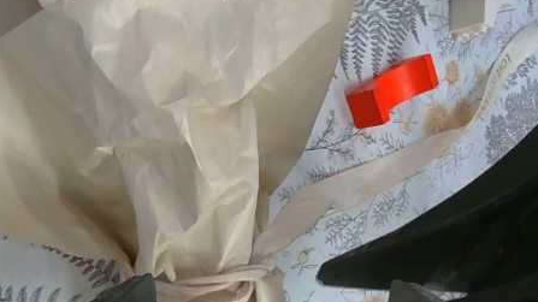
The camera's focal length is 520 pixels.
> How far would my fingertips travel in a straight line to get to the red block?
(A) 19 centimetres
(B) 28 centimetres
B
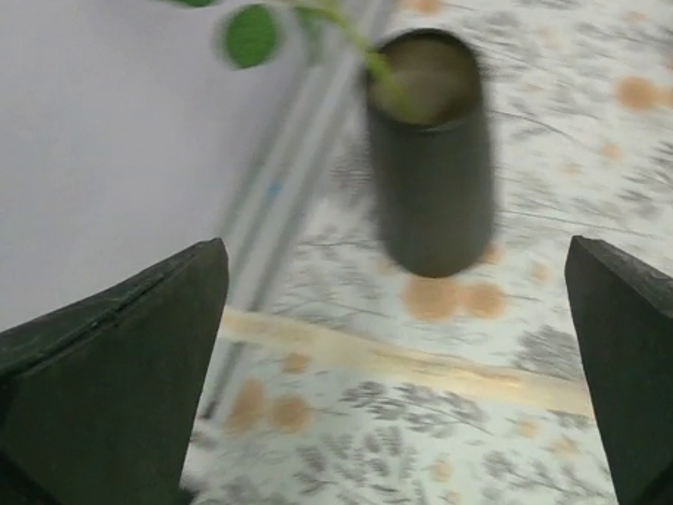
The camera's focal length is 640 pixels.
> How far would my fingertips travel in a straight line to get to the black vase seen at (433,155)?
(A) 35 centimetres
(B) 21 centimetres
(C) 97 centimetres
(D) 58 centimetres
B
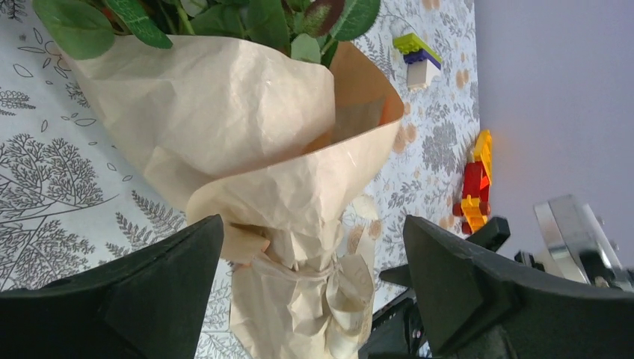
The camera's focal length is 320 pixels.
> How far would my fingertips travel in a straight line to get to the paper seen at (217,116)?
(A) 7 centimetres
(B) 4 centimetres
A
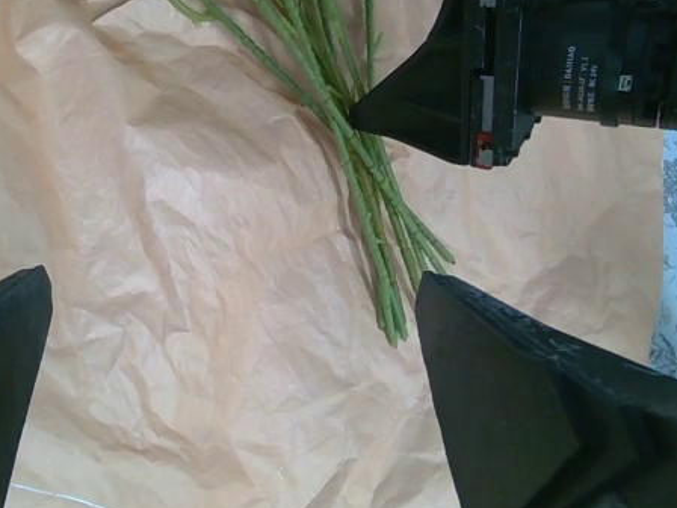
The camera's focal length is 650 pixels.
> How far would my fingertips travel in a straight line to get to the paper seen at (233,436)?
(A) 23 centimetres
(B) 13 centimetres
A
